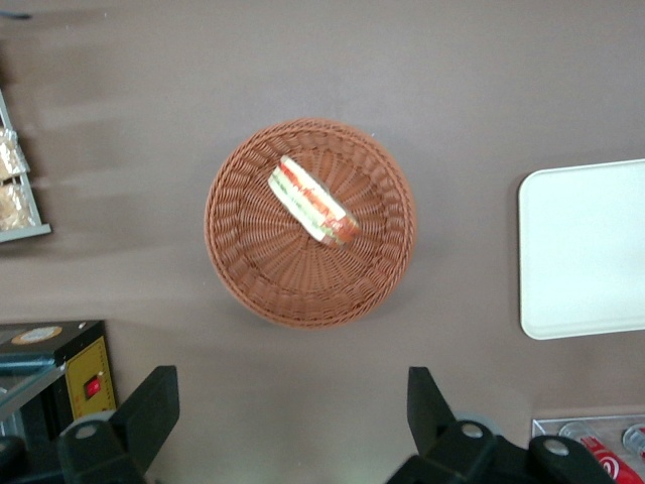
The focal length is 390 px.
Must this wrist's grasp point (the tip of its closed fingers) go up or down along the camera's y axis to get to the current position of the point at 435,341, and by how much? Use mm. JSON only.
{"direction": "down", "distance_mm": 99}

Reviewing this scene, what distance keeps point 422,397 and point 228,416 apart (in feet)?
2.028

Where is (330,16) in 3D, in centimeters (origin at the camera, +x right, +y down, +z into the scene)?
(0.7, -32.1, 54.1)

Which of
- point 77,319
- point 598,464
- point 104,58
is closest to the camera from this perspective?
point 598,464

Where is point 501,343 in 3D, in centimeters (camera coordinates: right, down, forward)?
(28.4, 15.5, 62.9)

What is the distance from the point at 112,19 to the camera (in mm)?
546

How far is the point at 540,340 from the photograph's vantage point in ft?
2.057

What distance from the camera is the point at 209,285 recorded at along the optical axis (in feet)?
2.022

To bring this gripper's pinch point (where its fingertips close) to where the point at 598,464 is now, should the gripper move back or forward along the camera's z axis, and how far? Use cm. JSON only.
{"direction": "back", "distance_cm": 7.2}

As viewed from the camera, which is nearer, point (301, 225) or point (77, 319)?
point (301, 225)

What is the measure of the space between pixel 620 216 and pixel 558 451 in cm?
63.5

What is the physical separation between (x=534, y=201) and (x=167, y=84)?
566mm

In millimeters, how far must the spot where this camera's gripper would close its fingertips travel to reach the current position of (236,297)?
416

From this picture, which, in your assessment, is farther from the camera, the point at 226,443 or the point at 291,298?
the point at 226,443

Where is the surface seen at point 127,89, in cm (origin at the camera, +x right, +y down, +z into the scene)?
(-28.6, -22.9, 56.2)

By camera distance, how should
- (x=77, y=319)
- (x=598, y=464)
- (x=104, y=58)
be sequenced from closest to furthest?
(x=598, y=464), (x=104, y=58), (x=77, y=319)

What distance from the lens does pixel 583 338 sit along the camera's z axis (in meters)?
0.626

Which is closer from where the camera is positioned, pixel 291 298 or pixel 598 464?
pixel 598 464

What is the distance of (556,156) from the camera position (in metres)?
0.572

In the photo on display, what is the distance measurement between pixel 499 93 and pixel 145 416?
59.9 centimetres

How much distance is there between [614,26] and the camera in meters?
0.540

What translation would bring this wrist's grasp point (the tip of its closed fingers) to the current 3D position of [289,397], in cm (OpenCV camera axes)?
(-4.7, 19.9, 48.8)

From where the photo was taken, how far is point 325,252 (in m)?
0.590

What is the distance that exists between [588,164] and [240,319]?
57.8cm

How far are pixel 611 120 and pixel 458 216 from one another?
0.254m

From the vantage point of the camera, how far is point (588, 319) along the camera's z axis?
61.7 cm

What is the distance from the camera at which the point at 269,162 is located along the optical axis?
0.565 meters
